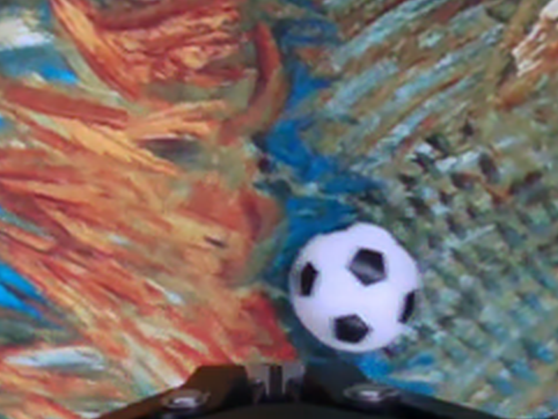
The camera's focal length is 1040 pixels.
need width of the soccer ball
Roughly 0.033 meters.
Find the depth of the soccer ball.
Somewhere near 0.274 meters.
